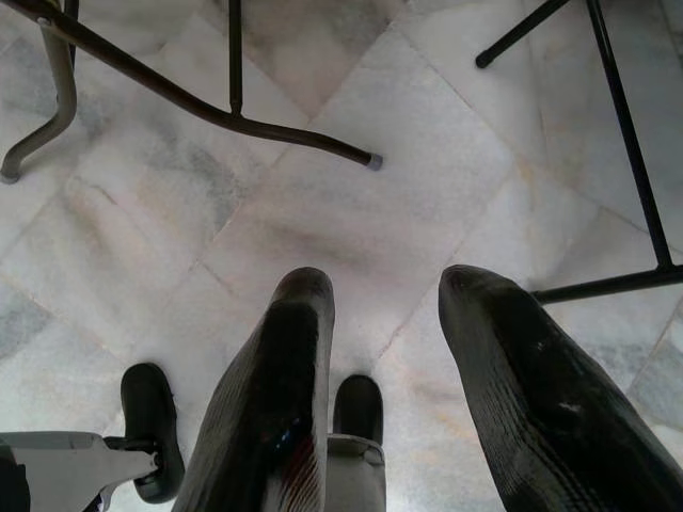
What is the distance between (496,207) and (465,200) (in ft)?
0.167

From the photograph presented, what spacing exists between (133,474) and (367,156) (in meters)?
0.537

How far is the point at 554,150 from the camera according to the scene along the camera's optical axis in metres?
0.716

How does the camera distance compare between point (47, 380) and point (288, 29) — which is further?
point (288, 29)

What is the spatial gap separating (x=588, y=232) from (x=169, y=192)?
27.07 inches

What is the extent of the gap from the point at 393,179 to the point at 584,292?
1.077 ft

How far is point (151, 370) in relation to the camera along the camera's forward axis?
0.652 meters

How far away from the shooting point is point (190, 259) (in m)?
0.696

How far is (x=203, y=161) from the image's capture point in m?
0.729

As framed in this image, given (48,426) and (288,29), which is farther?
(288,29)

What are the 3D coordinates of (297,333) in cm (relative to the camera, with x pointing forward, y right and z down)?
(6.7, -0.7, 1.2)

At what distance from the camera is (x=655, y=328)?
666mm

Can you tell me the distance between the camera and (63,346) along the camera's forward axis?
0.675 metres

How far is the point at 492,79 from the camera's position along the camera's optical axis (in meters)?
0.746

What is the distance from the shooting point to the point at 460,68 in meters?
0.752

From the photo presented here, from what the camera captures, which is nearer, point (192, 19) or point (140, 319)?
point (140, 319)

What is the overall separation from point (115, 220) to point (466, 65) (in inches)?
25.85

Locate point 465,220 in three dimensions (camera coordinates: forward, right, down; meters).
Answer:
(0.695, 0.199, -0.055)

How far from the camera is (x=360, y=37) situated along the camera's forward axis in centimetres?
77.4

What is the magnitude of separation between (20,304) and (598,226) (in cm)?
93.7

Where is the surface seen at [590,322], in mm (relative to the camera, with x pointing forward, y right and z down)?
(672, 388, 107)
